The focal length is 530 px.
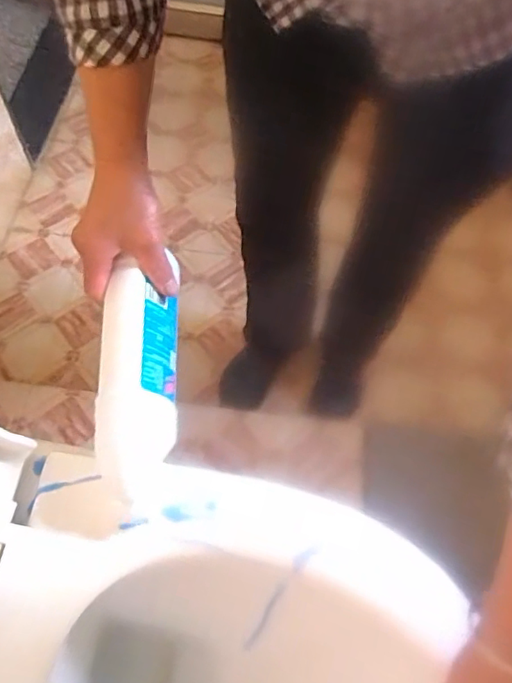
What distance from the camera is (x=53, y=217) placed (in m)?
1.245

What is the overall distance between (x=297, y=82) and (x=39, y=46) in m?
1.078

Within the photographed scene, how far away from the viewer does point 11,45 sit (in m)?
1.315

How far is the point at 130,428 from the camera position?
432 millimetres

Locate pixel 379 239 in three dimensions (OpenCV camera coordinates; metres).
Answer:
(0.176, -0.145, 0.749)

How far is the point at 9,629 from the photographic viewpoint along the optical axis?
0.406 m

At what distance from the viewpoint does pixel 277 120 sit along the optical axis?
665 millimetres

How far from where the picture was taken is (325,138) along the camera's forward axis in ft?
2.238

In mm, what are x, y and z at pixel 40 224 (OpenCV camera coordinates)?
(-509, -276, 1246)

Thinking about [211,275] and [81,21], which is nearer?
[81,21]

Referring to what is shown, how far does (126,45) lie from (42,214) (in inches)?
38.31

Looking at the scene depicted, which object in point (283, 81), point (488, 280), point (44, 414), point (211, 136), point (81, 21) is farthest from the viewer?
point (211, 136)

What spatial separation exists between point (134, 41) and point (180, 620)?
0.605 metres

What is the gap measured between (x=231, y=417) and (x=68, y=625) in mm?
513

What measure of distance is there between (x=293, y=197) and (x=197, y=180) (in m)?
0.691

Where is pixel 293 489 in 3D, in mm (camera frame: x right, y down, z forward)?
(35, 137, 488)

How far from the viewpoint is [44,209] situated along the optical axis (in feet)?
4.196

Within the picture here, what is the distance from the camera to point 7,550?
1.388ft

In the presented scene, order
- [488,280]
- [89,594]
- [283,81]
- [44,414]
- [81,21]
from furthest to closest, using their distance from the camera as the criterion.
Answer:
[488,280]
[44,414]
[283,81]
[89,594]
[81,21]

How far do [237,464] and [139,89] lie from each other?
1.982ft

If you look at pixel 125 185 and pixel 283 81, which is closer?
pixel 125 185

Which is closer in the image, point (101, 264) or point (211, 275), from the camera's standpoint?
point (101, 264)

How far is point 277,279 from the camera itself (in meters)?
0.746
